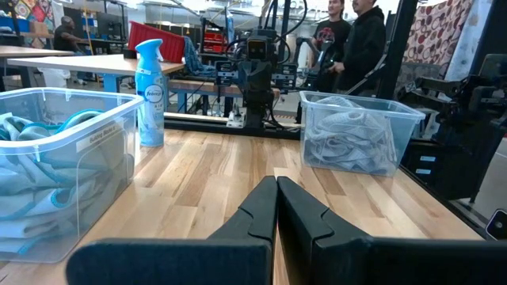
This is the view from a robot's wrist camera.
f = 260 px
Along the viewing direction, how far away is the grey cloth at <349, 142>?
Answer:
It's roughly 57.4 cm from the lens.
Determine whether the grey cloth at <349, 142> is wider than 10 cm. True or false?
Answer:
True
